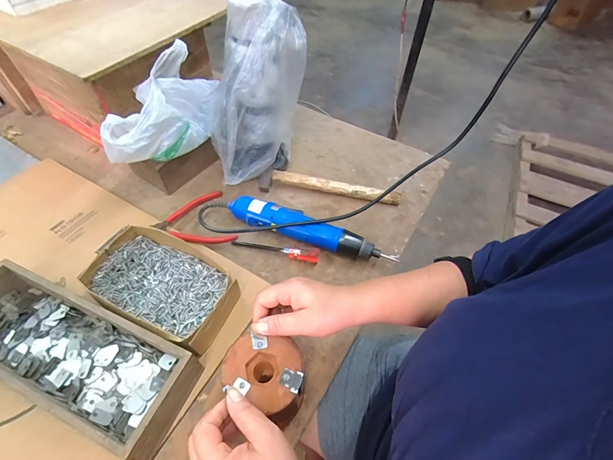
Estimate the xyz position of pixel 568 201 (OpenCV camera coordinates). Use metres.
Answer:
(1.107, -0.119, 1.371)

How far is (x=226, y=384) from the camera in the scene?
30.3 cm

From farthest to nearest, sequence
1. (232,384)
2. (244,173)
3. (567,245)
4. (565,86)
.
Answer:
(565,86) > (244,173) > (232,384) > (567,245)

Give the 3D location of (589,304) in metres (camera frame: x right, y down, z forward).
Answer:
(0.146, 0.038, 0.168)

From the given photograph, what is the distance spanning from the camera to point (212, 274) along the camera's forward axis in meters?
0.42

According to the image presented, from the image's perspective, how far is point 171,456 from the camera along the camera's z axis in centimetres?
34.9

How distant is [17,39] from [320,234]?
520 mm

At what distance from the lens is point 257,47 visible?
45.9 centimetres

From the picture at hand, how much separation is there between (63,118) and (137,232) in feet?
1.32

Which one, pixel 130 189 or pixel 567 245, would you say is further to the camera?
pixel 130 189

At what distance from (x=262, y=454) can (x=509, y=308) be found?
0.674 ft

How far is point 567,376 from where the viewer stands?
153 mm

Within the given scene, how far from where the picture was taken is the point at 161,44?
0.48 m

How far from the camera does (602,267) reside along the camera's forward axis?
0.18 metres

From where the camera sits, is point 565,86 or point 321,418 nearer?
point 321,418

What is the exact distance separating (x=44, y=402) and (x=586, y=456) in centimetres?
41.4

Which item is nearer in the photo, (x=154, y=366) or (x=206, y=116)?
(x=154, y=366)

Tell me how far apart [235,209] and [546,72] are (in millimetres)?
2511

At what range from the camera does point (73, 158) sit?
0.62 m

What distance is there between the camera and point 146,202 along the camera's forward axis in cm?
56.3

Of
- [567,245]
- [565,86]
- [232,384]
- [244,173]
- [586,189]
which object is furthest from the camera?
[565,86]

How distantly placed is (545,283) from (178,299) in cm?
38.2

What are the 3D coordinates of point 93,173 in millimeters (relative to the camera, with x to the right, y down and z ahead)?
(-394, -105, 601)
